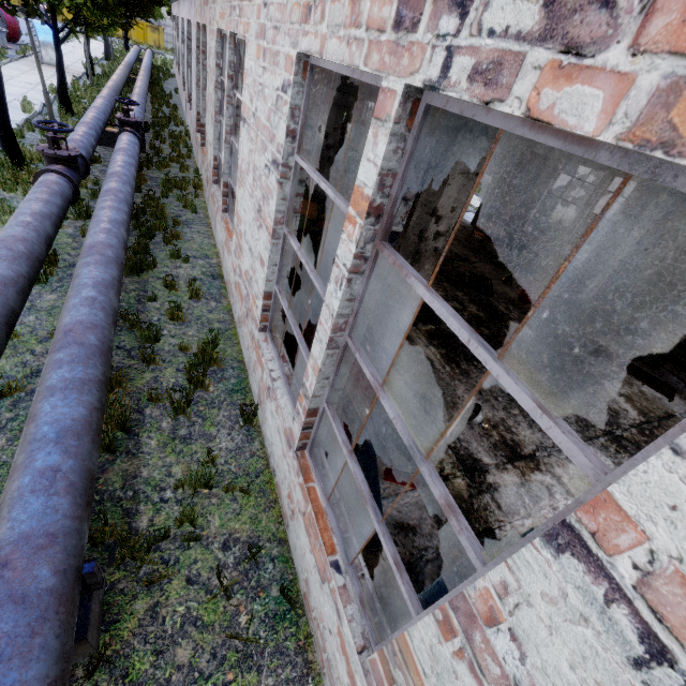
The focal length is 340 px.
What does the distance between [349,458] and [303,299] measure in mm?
4039

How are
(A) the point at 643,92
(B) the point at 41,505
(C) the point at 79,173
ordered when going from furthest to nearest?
(C) the point at 79,173, (B) the point at 41,505, (A) the point at 643,92

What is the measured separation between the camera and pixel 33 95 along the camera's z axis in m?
15.1

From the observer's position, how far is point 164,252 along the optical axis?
26.2ft

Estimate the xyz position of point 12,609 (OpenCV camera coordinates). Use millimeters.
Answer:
(-1986, 1600, 2061)

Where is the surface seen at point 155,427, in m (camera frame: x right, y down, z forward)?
(-2.51, 1.13, 4.59)

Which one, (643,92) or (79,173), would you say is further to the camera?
(79,173)

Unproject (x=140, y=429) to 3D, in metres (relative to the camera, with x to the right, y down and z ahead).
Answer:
(-2.66, 1.14, 4.52)

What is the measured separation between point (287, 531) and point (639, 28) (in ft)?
14.8

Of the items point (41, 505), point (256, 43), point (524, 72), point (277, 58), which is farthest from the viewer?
point (256, 43)

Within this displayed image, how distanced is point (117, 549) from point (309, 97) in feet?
15.8

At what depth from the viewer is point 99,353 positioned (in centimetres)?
380

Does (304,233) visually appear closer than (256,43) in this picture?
No

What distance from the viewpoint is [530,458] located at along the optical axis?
5.79 metres

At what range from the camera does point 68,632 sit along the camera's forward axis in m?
2.19

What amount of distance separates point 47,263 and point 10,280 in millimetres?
2715

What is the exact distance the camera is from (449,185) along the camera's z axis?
565 centimetres

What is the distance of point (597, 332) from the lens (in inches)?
402

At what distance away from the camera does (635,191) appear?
8148 mm

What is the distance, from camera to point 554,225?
476 inches

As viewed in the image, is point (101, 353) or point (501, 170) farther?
point (501, 170)

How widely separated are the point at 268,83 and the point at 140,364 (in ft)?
13.9

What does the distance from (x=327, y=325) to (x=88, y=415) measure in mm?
2469
